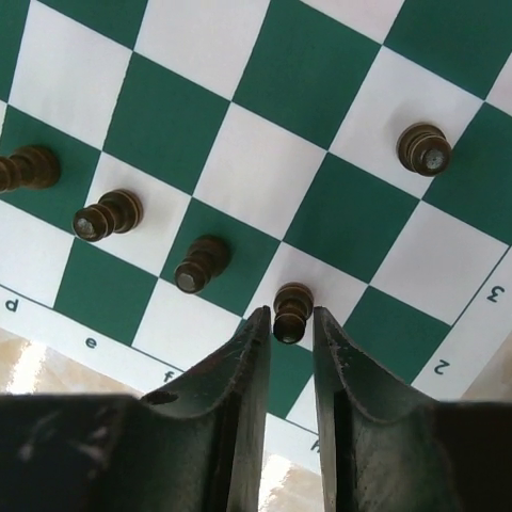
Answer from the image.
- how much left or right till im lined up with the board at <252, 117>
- Left 13 mm.
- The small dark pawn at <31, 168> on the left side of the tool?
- Yes.
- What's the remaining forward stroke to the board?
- 49 mm.
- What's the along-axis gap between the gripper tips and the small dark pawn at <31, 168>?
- 37 mm.
